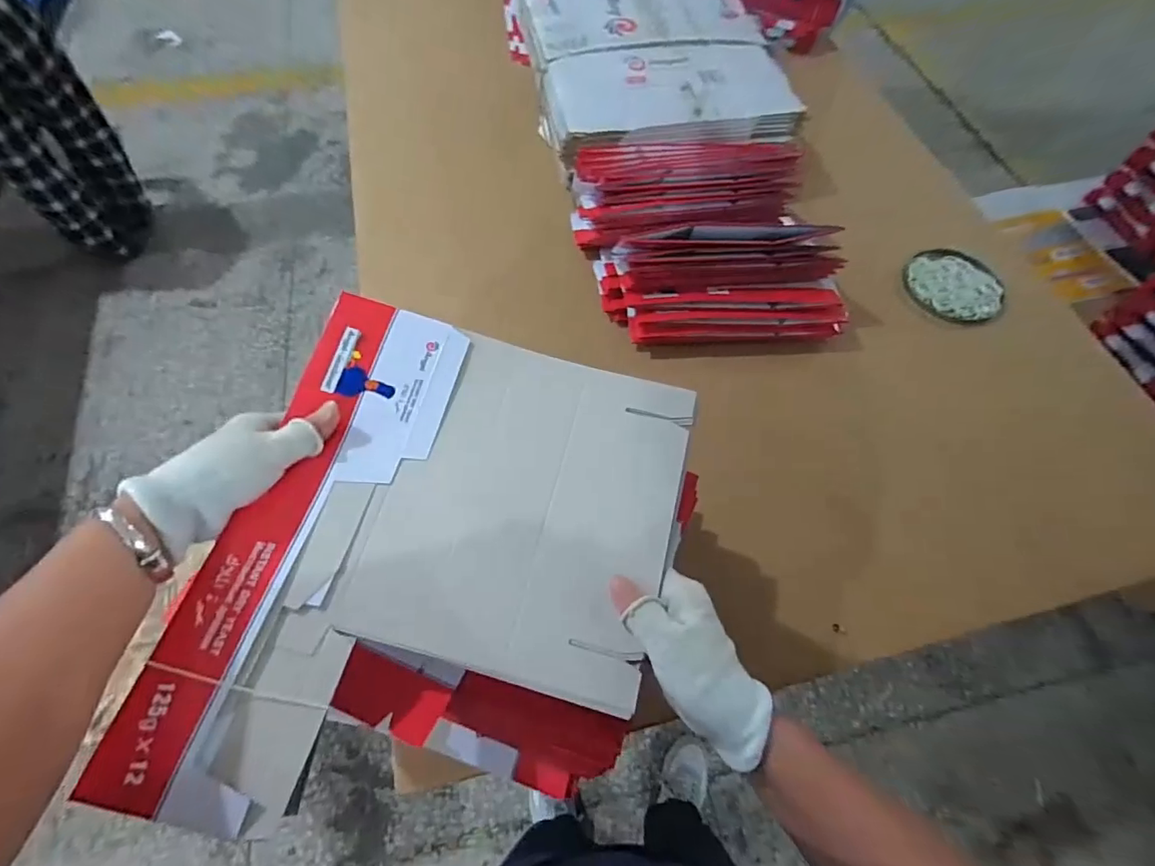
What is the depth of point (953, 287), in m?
0.934
